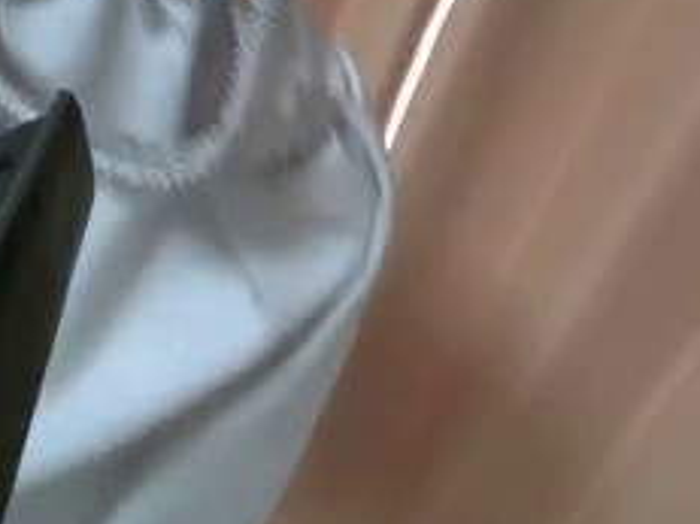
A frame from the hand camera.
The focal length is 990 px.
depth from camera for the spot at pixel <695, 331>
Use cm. 70 centimetres
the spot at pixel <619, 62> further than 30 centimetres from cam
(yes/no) yes
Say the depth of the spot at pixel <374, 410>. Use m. 0.95 metres
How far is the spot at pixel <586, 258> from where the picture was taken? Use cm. 72 centimetres
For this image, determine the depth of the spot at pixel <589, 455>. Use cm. 81 centimetres
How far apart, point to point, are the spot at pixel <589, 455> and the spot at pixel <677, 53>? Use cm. 36 centimetres
